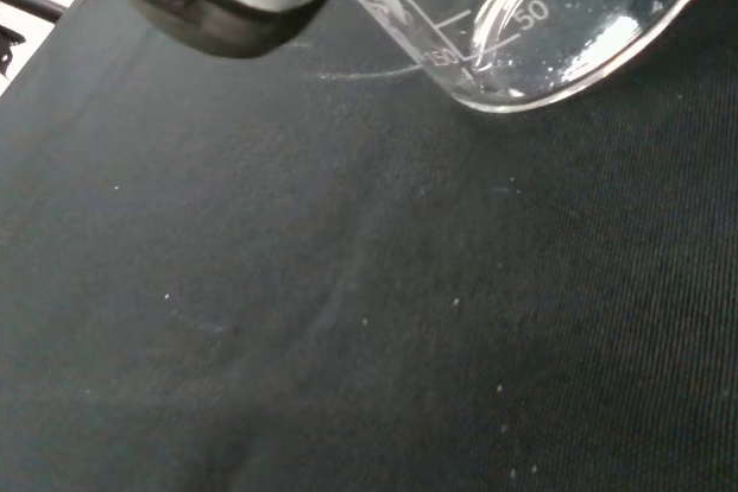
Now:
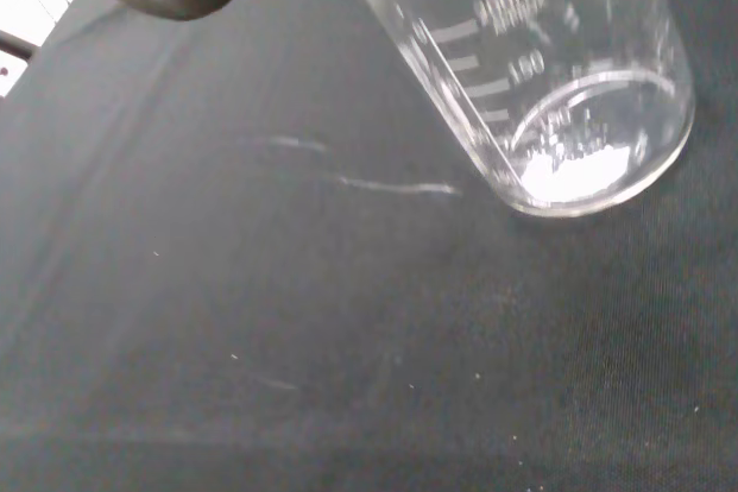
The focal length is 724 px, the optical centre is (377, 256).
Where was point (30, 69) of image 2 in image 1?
[56, 28]
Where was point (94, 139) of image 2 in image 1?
[90, 81]
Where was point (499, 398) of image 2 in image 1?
[483, 331]
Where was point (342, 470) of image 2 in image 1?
[258, 438]
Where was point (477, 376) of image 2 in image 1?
[455, 301]
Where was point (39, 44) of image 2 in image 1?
[68, 5]
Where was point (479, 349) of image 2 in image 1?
[461, 263]
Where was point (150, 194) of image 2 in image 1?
[125, 125]
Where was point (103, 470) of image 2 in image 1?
[6, 437]
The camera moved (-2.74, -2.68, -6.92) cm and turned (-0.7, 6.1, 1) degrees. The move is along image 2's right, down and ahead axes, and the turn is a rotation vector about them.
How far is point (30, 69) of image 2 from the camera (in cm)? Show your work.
Match in image 1: (56, 28)
Lens distortion: small
Without the rotation = (56, 28) rotated by (0.7, -6.1, -1) degrees = (-47, 12)
Parallax in x = -47 - 30 = -77 px
Pixels from centre = -47 - 377 = -424 px
Depth = (focal length * move right - pixels from centre * move ahead) / parallax = (724 * (-2.74) - (-424) * (-6.92)) / (-77) = (-1983.76 - 2934.08) / (-77) = -4917.84 / (-77) = 63.9 cm
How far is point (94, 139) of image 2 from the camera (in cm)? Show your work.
Match in image 1: (90, 81)
Lens distortion: small
Without the rotation = (90, 81) rotated by (0.7, -6.1, -1) degrees = (-8, 69)
Parallax in x = -8 - 94 = -102 px
Pixels from centre = -8 - 377 = -385 px
Depth = (focal length * move right - pixels from centre * move ahead) / parallax = (724 * (-2.74) - (-385) * (-6.92)) / (-102) = (-1983.76 - 2664.2) / (-102) = -4647.96 / (-102) = 45.6 cm
